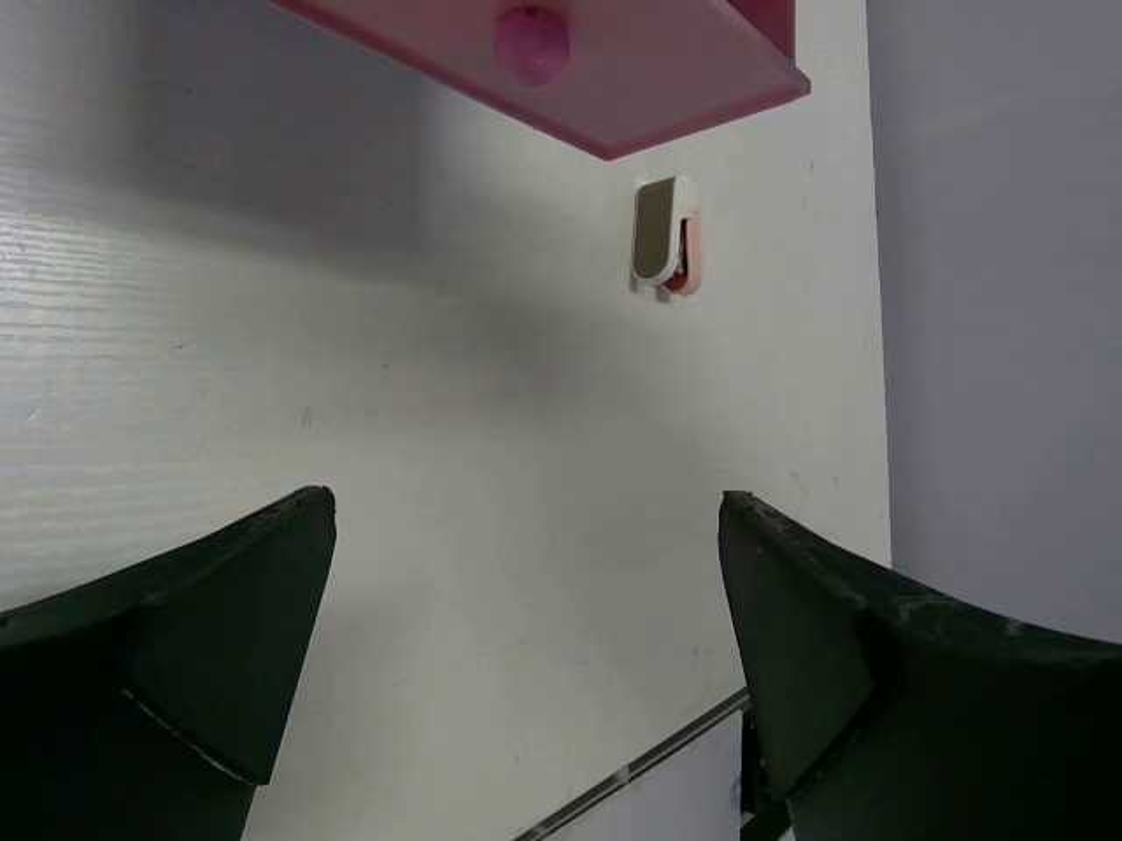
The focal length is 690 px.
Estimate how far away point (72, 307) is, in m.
0.199
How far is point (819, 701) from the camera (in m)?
0.093
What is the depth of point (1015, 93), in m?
0.668
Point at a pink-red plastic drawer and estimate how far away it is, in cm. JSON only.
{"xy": [640, 74], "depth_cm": 19.3}
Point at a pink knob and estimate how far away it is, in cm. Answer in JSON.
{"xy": [532, 35], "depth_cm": 16.7}
